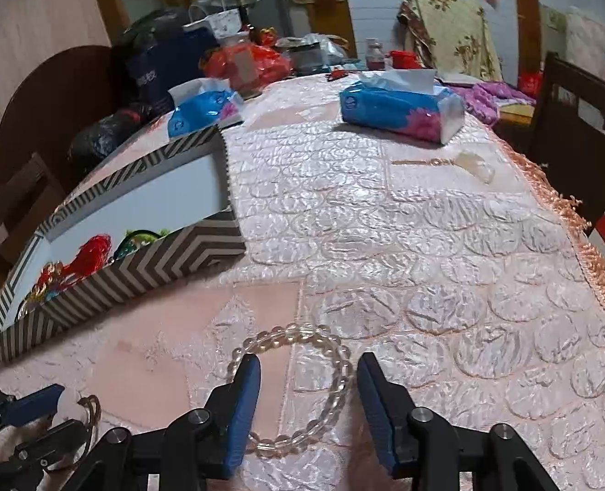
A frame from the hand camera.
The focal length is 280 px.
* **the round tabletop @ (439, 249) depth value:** 0.162 m
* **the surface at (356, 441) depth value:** 0.094 m
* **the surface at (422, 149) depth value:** 0.266 m
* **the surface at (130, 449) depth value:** 0.054 m
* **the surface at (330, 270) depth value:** 0.166 m
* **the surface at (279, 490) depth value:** 0.082 m
